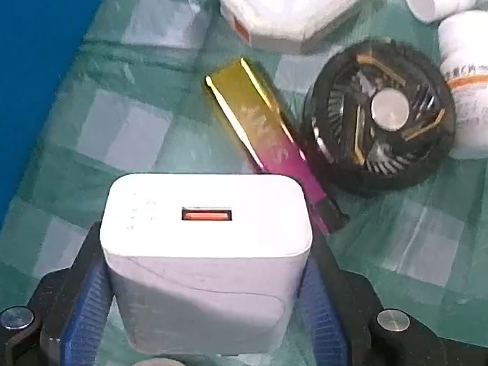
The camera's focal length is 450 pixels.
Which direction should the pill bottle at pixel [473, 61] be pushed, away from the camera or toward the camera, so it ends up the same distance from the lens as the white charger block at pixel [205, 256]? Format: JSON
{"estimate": "toward the camera"}
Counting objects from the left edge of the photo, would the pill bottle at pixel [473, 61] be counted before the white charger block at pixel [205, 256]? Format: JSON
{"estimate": "no"}
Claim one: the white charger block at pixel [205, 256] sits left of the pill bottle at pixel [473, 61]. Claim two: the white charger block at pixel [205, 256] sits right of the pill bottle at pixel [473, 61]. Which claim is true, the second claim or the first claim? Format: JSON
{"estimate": "the first claim"}
